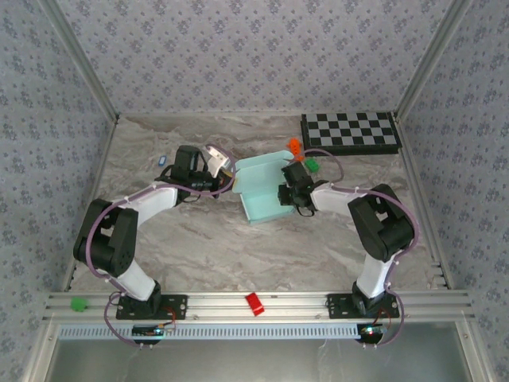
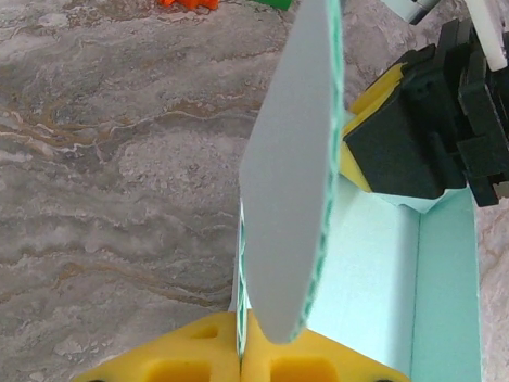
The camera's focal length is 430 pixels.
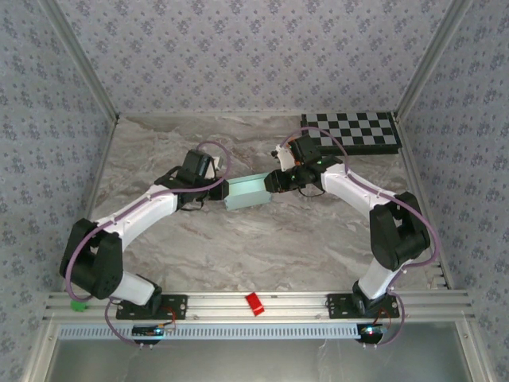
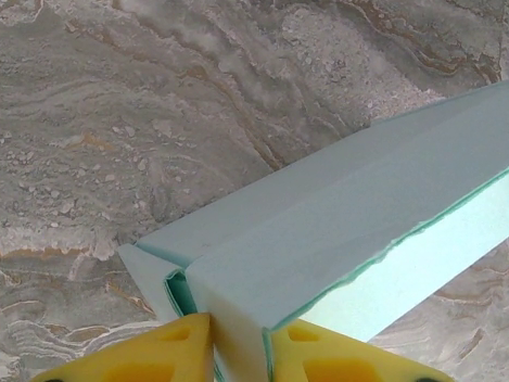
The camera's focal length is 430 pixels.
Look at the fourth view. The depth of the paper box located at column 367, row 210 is 3.8 inches.
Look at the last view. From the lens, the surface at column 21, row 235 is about 6.9 inches away.
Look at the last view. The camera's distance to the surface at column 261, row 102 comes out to 8.9 inches.
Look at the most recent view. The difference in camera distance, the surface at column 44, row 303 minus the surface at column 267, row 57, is -2.0 inches.
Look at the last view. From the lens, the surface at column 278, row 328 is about 2.9 inches away.
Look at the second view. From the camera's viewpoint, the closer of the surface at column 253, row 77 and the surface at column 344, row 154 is the surface at column 344, row 154.
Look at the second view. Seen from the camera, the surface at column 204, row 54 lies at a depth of 11.4 inches.
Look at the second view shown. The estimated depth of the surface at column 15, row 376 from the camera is 6.7 inches.
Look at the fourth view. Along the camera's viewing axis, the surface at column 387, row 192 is 4.0 inches out.
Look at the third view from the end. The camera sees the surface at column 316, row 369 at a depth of 2.8 inches.
